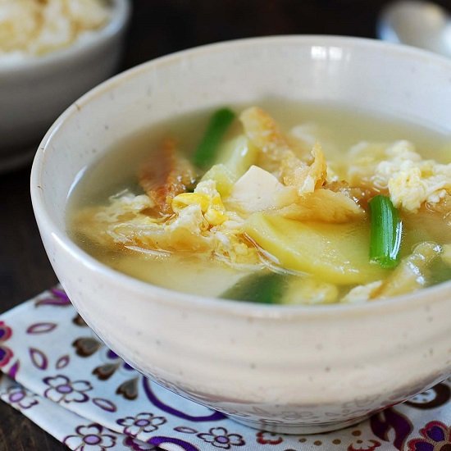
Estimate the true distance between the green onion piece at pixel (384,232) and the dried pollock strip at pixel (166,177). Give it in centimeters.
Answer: approx. 7.8 centimeters
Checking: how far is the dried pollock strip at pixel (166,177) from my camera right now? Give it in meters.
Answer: approx. 0.378 meters
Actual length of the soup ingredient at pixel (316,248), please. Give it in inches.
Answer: approx. 1.6 inches
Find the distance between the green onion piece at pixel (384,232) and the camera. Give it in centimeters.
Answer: approx. 34.0 centimeters
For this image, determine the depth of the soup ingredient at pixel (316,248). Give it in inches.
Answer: approx. 13.1 inches
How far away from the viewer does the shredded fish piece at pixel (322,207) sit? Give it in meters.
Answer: approx. 0.344 meters
